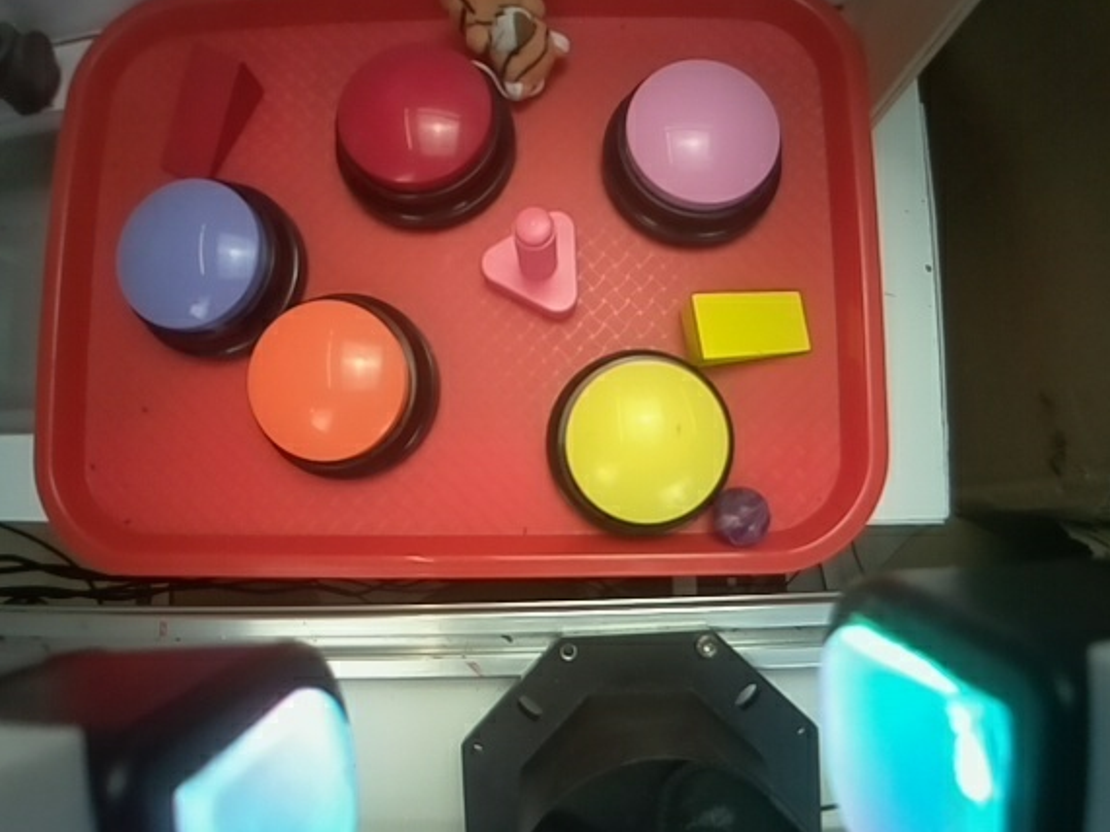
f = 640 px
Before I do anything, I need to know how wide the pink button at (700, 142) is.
7 centimetres.
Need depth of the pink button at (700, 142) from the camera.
28 centimetres.
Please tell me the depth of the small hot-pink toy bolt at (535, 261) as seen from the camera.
27 centimetres.
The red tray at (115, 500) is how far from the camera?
30 centimetres.
